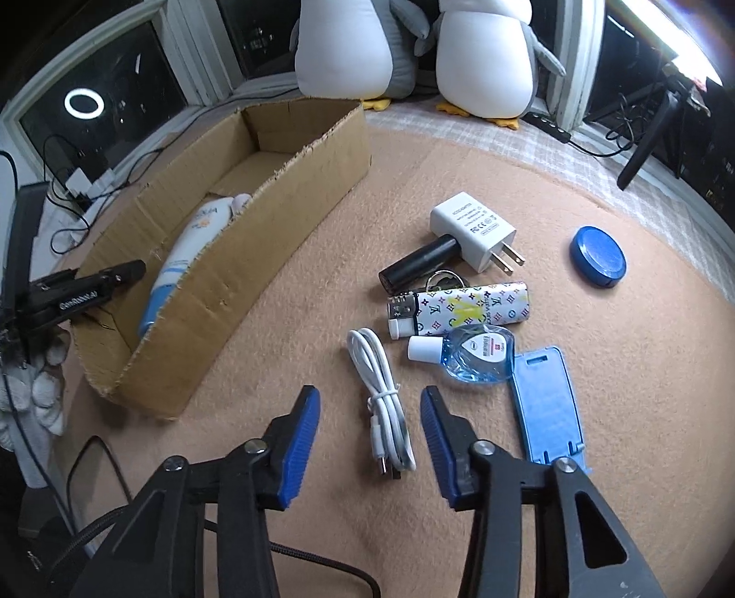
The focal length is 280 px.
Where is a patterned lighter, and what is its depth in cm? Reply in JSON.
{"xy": [437, 312], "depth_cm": 14.5}
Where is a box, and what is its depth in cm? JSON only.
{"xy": [156, 374], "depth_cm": 11.3}
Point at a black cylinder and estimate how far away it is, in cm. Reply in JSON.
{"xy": [432, 256], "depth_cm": 16.0}
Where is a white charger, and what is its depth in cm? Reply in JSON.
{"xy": [483, 235], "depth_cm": 15.2}
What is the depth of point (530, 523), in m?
0.101
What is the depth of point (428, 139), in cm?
24.0
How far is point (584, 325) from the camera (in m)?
0.142
